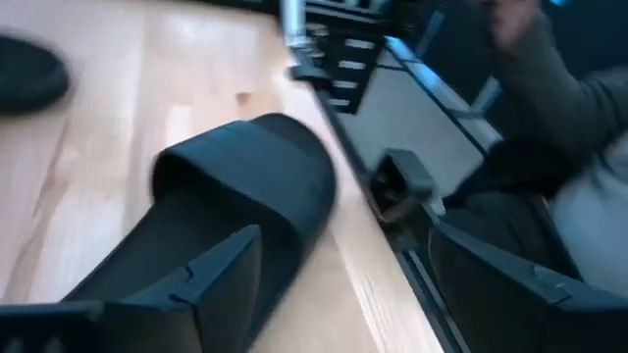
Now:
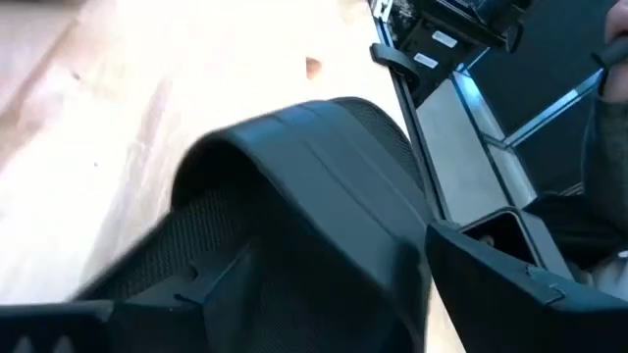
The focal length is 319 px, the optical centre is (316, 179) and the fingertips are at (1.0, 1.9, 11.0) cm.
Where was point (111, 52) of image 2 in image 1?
[98, 128]
